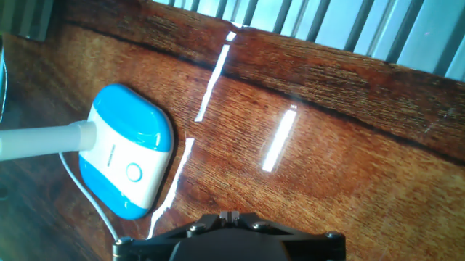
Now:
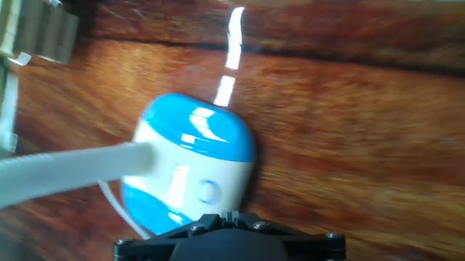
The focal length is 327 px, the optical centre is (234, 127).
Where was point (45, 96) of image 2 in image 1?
[27, 66]
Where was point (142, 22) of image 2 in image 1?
[100, 16]
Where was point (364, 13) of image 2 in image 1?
[260, 43]
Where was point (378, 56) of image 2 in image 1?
[266, 82]
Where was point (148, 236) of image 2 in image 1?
[97, 197]
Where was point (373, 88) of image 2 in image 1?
[260, 107]
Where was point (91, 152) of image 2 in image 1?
[38, 133]
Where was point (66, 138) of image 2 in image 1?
[42, 106]
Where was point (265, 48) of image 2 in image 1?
[189, 58]
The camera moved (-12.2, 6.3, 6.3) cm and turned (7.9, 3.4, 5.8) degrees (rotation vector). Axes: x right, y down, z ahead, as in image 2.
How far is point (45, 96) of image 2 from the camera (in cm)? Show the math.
Match in image 1: (27, 66)
Lens distortion: small
Without the rotation = (27, 66) rotated by (-7.9, -3.4, -5.8) degrees = (-2, 133)
Disparity in x = -2 − 45 = -47 px
Pixels from centre = -2 − 234 = -236 px
Depth = (focal length × move right − pixels from centre × move ahead) / disparity = (327 × (-12.2) − (-236) × 6.3) / (-47) = (-3989.4 − (-1486.8)) / (-47) = -2502.6 / (-47) = 53.2 cm
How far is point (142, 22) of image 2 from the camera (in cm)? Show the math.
Match in image 1: (100, 16)
Lens distortion: small
Without the rotation = (100, 16) rotated by (-7.9, -3.4, -5.8) degrees = (73, 77)
Disparity in x = 73 − 142 = -69 px
Pixels from centre = 73 − 234 = -161 px
Depth = (focal length × move right − pixels from centre × move ahead) / disparity = (327 × (-12.2) − (-161) × 6.3) / (-69) = (-3989.4 − (-1014.3)) / (-69) = -2975.1 / (-69) = 43.1 cm
